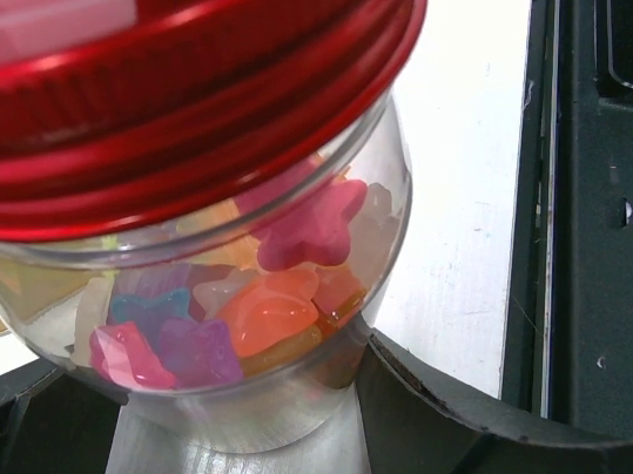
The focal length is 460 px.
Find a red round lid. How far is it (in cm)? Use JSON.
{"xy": [139, 126], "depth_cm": 4.4}
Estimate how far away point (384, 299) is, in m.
0.161
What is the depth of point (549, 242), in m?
0.169
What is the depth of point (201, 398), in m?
0.077
